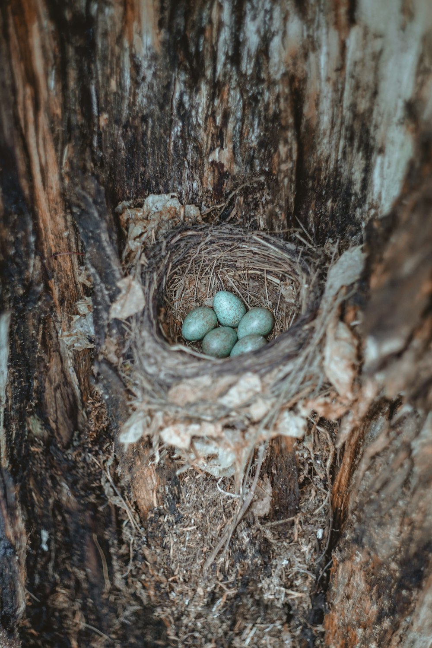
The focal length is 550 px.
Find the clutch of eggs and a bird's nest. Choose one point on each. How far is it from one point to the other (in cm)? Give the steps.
Clutch of eggs: pixel (228, 322), depth ≈ 44.5 cm
Bird's nest: pixel (248, 379), depth ≈ 32.0 cm
Offset in the image plane ≈ 3.5 cm
Depth offset = 44.5 − 32.0 = 12.5 cm
Straight-line distance = √(offset in the image plane² + depth offset²) = √(3.5² + 12.5²) = 13.0 cm
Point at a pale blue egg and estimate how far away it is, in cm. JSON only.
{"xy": [255, 322], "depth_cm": 42.2}
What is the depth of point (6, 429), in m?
0.381
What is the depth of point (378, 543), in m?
0.362
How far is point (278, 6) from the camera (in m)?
0.340
